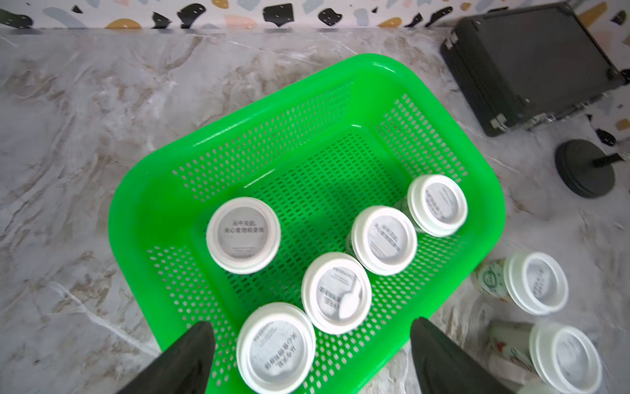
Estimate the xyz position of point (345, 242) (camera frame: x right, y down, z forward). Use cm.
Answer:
(4.7, 4.9, 30.4)

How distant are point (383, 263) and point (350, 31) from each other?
1.398ft

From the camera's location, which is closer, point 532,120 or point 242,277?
point 242,277

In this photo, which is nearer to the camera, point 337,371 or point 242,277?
point 337,371

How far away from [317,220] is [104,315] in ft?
0.879

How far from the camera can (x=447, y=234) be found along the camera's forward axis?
0.855 feet

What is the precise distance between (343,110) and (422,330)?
0.300m

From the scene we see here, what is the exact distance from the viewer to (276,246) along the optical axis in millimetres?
221

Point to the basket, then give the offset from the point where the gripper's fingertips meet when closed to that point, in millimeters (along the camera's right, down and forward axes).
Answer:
(136, 218), offset (-156, -39, 101)

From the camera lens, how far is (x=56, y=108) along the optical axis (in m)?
0.298

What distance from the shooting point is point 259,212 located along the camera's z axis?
22.4 cm

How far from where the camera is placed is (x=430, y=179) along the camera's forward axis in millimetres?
265

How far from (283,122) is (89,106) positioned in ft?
0.914

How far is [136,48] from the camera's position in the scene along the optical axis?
1.121ft

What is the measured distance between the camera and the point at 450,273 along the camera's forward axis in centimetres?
22.8

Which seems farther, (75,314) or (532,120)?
(532,120)

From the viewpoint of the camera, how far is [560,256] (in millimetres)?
370

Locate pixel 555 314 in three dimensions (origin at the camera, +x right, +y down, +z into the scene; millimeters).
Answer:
(378, 158, 340)
